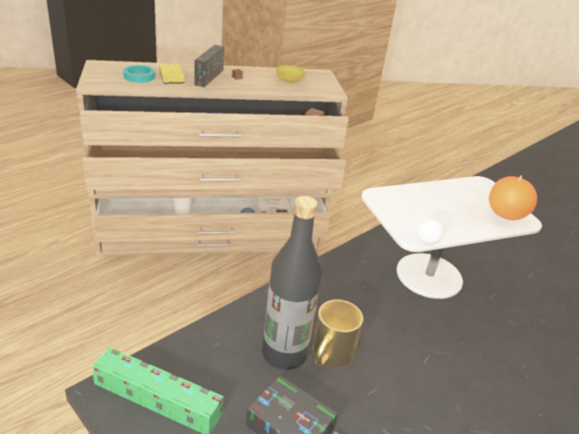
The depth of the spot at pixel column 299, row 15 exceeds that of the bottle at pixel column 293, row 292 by 183 cm.
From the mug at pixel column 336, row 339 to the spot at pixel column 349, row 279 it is 24 cm.
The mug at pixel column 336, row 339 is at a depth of 89 cm.
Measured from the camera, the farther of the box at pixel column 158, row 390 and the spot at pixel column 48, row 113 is the spot at pixel column 48, row 113.
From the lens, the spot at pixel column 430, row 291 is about 109 cm away.
